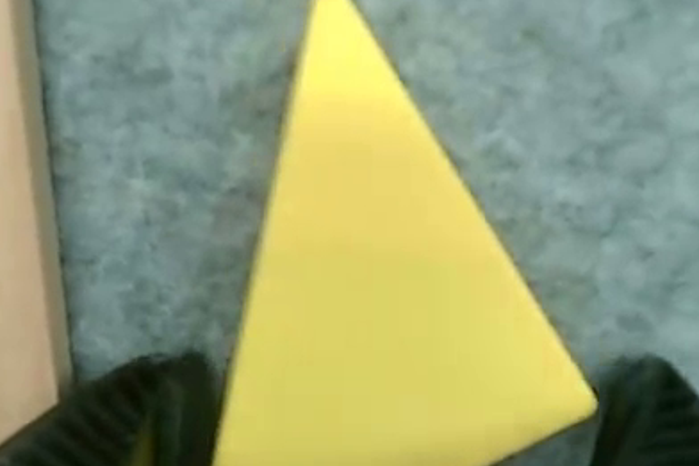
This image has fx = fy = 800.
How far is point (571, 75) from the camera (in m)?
0.099
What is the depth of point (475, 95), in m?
0.100
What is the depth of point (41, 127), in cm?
10.0
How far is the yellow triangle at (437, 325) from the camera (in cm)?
10.0
